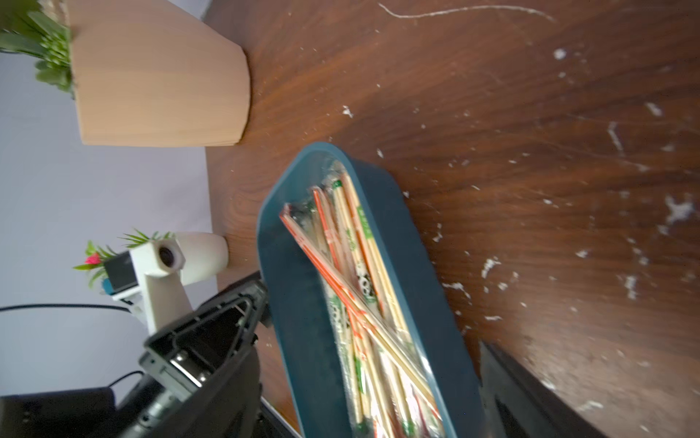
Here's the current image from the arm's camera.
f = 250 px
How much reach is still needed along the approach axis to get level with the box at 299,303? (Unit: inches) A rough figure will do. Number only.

5

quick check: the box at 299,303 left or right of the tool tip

left

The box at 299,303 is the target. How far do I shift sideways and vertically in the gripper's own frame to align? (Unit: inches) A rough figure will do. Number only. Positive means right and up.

[-2, -4]

